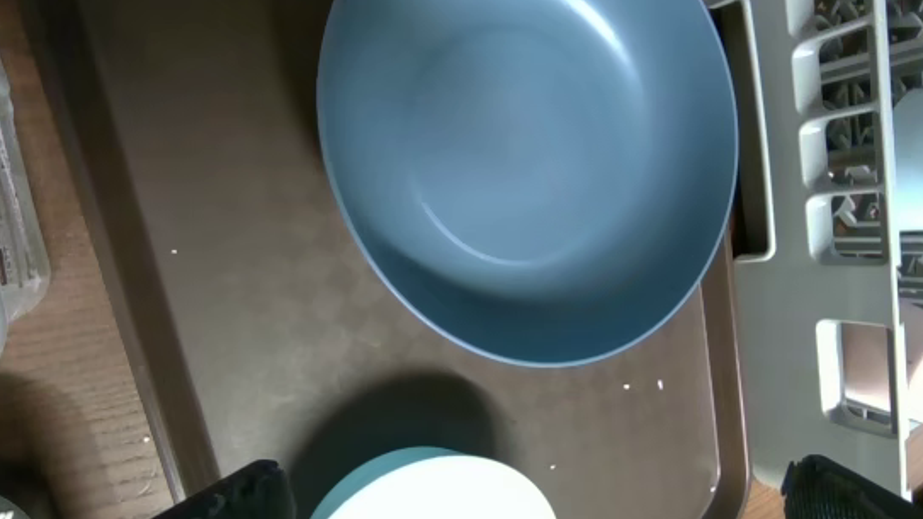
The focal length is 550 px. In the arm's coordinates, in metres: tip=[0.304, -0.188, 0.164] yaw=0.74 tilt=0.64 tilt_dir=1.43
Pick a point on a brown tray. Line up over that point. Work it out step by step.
Brown tray: at (294, 373)
Going straight down, the gripper lands at: (339, 344)
Gap right in the picture ≈ -0.019 m
Gap up in the picture ≈ -0.011 m
Picture right, in the arm's axes = (cos(yaw), sin(yaw)) = (cos(0.74), sin(0.74)) = (0.738, 0.674)
Picture up, in the arm's axes = (-sin(yaw), cos(yaw)) = (-0.674, 0.738)
Move = gap right × picture right + gap up × picture up = -0.019 × (0.738, 0.674) + (-0.011) × (-0.674, 0.738) = (-0.007, -0.021) m
Target = tip + move = (0.304, -0.188) + (-0.007, -0.021) = (0.297, -0.209) m
Length of the move = √((-0.007)² + (-0.021)²) = 0.022 m
Already lined up (within 0.02 m)? 0.022 ≥ 0.02, so no
